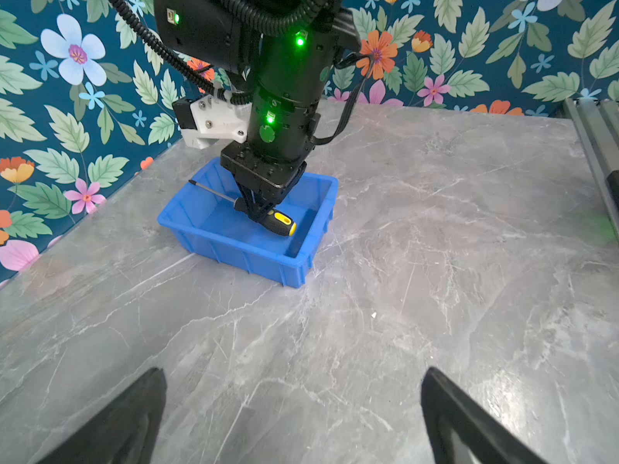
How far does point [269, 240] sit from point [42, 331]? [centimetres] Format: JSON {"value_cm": 29.4}
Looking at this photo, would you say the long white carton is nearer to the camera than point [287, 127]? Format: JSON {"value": null}
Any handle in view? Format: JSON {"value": true}
